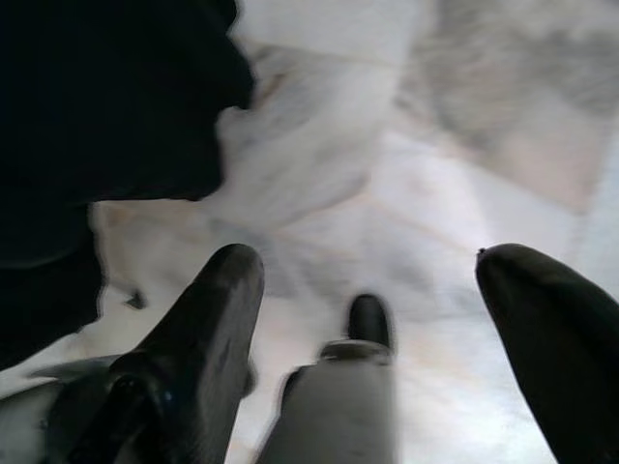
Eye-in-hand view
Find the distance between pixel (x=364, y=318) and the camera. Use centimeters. 58.7 centimeters
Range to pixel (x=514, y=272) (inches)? 3.3 inches
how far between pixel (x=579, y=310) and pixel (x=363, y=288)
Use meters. 0.567 meters
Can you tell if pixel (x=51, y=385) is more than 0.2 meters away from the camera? yes
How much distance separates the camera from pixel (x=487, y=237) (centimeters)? 58.9 centimeters
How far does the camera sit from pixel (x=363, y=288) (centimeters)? 62.6 centimeters
